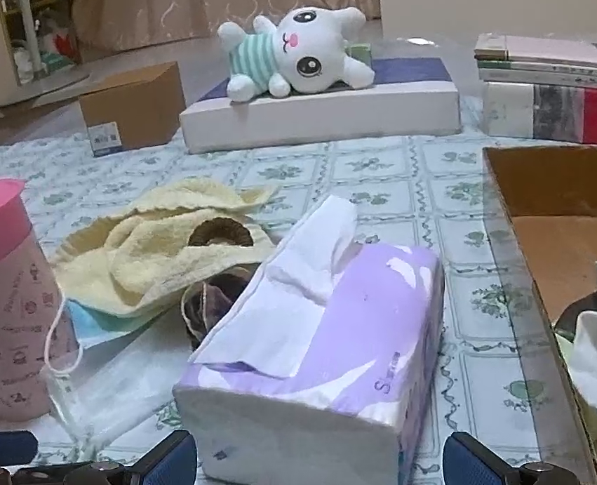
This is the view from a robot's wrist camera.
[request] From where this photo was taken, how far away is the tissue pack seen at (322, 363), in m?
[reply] 0.201 m
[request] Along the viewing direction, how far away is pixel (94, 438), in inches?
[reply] 10.6 in
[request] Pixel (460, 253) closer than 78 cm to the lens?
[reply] yes
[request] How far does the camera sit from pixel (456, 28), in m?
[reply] 1.350 m
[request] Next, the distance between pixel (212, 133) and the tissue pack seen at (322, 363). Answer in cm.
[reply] 51.6 cm
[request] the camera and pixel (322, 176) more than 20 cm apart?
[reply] yes
